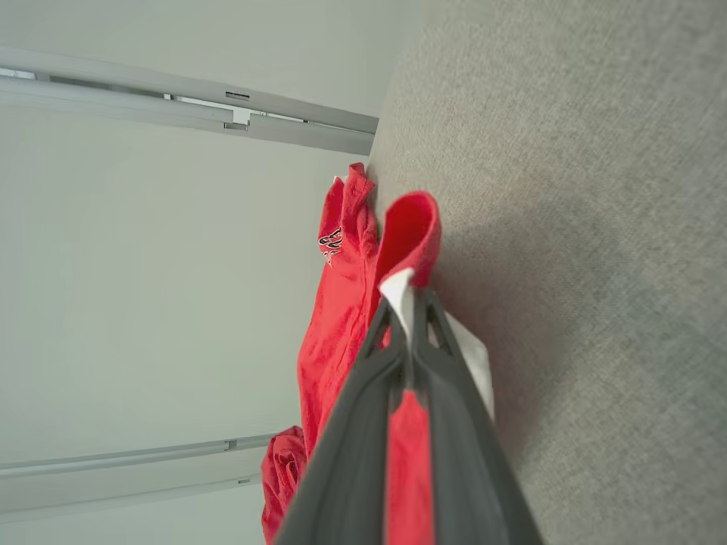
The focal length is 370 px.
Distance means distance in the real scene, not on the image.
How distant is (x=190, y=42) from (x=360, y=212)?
0.421 m

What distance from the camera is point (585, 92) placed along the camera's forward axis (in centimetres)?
11.7

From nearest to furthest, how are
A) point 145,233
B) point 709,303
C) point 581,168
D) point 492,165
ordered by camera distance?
point 709,303, point 581,168, point 492,165, point 145,233

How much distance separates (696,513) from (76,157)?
0.755 m

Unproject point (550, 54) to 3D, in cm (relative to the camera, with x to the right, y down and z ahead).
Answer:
(7.0, -8.1, 13.1)

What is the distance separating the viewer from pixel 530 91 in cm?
14.1

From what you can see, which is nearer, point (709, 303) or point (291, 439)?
point (709, 303)

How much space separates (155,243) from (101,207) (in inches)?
3.93

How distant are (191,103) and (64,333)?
51.9 cm

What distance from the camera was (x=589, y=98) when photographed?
0.116 metres

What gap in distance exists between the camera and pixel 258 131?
2.041ft

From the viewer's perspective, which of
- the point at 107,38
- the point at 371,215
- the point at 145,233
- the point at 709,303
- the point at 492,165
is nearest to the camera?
the point at 709,303

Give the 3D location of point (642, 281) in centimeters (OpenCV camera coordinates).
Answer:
(8.1, 0.3, 10.1)

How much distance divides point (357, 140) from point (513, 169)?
0.557 metres

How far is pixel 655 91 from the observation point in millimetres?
96

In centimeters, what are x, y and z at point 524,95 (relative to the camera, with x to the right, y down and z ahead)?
(6.5, -7.1, 14.4)

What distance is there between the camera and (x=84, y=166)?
593mm

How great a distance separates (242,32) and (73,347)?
675 millimetres

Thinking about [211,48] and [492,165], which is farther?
[211,48]

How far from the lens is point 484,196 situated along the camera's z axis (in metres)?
0.167

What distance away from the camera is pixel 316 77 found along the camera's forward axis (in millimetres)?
596

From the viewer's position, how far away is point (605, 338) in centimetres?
11.2

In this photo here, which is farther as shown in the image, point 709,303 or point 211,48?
point 211,48
